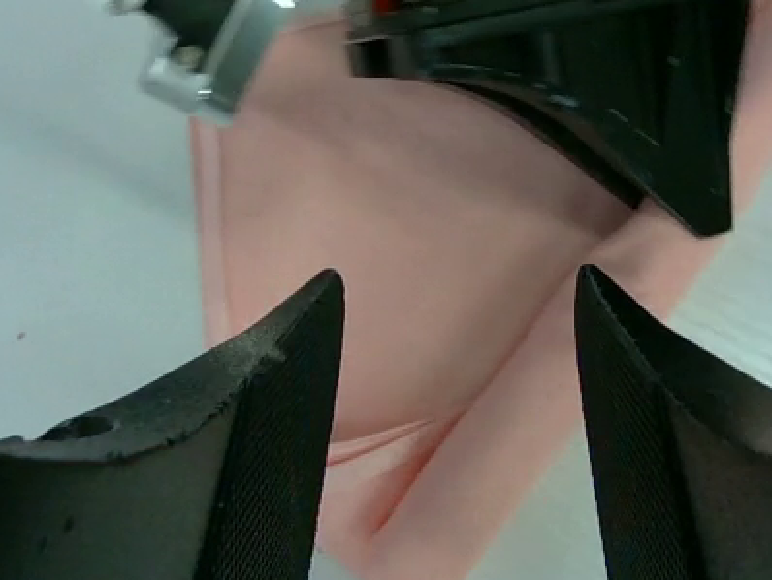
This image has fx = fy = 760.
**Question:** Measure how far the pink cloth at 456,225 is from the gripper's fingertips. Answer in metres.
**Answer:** 0.125

